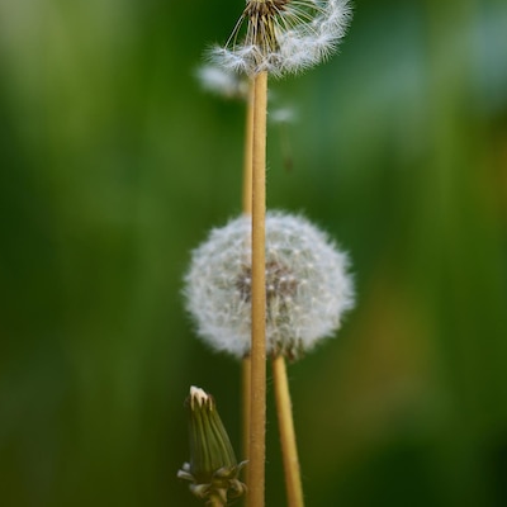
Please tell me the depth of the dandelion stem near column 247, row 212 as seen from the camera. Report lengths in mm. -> 352 mm
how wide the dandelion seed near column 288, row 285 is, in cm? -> 4 cm
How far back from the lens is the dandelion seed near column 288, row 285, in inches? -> 14 in
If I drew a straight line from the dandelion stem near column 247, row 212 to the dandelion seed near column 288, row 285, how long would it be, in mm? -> 22 mm
